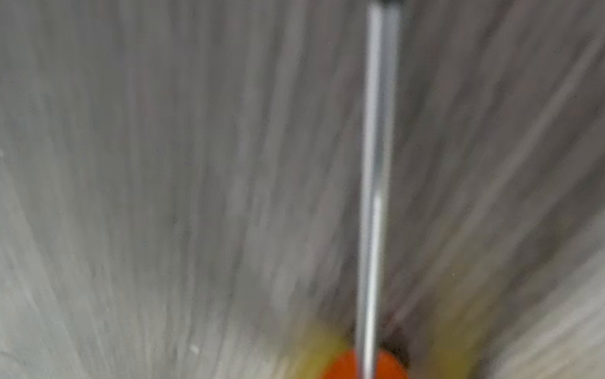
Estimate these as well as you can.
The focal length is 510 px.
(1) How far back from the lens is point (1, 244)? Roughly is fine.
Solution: 5 in
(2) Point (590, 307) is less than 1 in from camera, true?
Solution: nope
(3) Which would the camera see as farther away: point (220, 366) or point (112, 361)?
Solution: point (112, 361)
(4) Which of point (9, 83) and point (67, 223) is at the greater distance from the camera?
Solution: point (67, 223)
